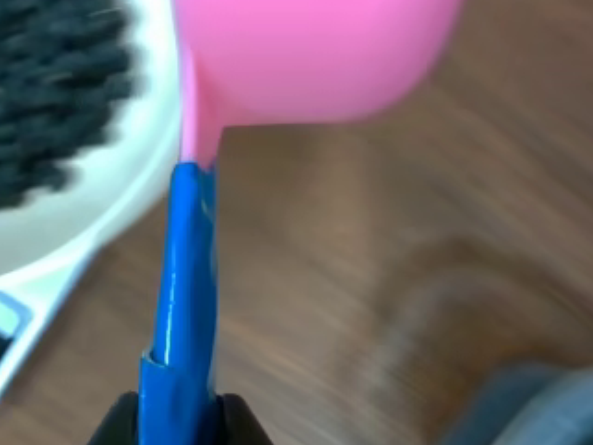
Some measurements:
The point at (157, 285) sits 26.8 centimetres from the camera.
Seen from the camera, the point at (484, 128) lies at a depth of 29.3 centimetres.
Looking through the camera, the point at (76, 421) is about 26.9 centimetres away.
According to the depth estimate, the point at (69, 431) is 26.9 centimetres from the camera.
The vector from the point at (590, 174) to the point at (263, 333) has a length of 17.0 centimetres.
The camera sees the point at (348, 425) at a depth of 30.1 centimetres.
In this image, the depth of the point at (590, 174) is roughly 30.9 centimetres.
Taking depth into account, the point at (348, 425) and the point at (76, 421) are 13.0 centimetres apart.
